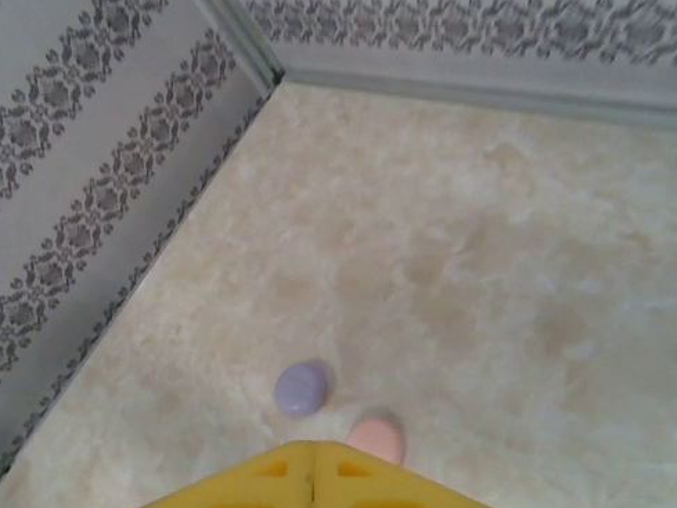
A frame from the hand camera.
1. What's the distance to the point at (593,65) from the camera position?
That's 20.8 in.
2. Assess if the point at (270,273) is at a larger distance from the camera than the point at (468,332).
yes
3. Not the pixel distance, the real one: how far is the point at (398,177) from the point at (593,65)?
About 8.4 in, straight-line.
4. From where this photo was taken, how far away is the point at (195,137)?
It's 30.9 in away.
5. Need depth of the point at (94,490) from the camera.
I'd estimate 21.9 in.
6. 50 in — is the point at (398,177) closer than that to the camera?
yes
